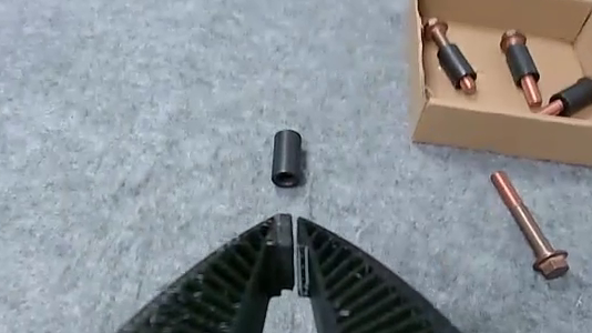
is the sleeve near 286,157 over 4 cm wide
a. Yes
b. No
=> b
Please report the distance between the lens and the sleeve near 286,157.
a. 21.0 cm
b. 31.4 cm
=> b
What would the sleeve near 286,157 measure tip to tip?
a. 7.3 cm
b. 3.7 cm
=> b
